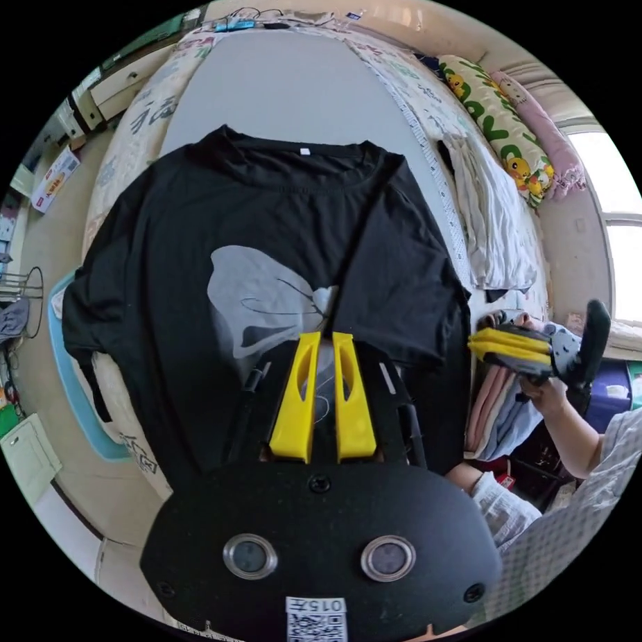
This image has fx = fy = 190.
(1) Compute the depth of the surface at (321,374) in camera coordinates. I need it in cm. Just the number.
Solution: 21.3
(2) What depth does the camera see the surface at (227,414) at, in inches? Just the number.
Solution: 7.3
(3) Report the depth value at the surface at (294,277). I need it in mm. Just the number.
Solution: 206
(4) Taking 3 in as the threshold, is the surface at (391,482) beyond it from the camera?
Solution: no
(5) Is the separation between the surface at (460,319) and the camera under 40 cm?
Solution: yes
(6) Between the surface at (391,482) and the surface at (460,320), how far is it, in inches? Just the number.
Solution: 12.8
